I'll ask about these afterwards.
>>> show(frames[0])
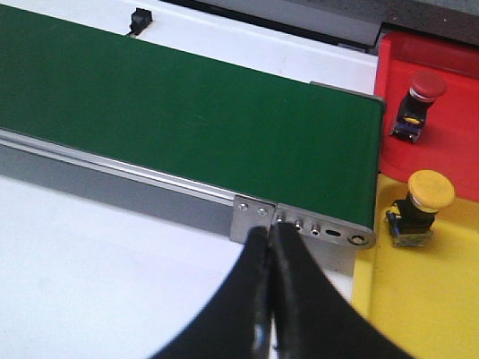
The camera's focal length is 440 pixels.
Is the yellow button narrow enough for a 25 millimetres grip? no
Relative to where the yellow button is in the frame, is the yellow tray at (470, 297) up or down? down
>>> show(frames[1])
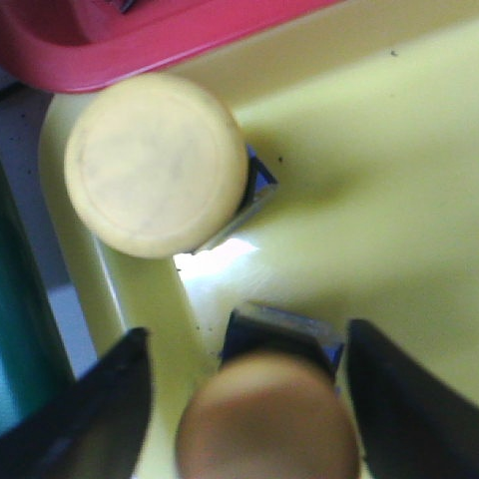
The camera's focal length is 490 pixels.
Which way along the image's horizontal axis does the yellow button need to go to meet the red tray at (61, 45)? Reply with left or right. left
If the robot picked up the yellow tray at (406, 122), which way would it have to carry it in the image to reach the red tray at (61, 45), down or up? up
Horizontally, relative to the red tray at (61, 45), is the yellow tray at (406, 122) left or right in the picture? right
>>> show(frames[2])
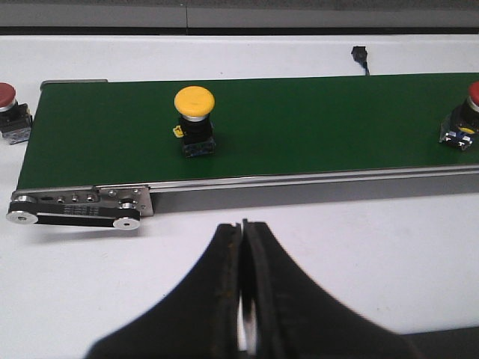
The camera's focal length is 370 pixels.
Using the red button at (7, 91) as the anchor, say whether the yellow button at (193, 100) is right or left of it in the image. right
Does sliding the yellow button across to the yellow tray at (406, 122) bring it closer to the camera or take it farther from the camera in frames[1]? farther
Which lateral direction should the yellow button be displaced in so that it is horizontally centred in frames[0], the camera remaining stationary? left
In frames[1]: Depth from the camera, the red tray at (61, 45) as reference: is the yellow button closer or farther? closer
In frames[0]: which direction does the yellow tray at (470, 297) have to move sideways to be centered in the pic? left
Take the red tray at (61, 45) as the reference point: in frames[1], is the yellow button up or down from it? down
